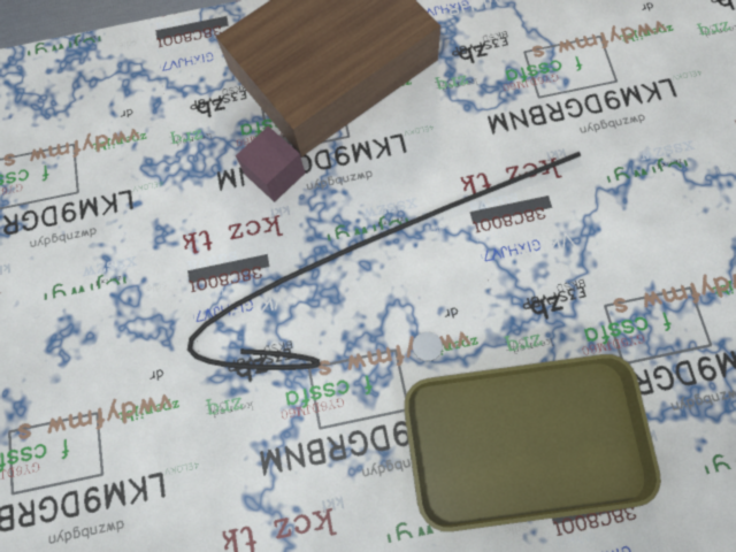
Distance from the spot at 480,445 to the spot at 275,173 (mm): 217mm
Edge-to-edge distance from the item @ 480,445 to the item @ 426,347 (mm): 14mm
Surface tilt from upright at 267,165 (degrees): 90°
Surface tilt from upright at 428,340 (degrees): 90°
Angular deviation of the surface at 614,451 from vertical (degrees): 90°
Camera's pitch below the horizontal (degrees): 73°
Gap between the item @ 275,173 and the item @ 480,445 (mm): 160mm
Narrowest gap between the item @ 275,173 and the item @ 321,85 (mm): 7mm
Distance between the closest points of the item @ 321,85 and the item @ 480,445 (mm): 179mm
